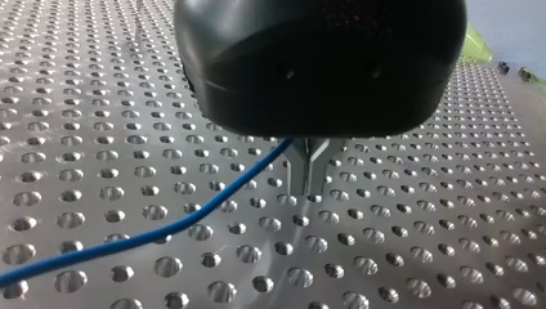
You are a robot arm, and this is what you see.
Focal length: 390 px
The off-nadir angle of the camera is 61 degrees.
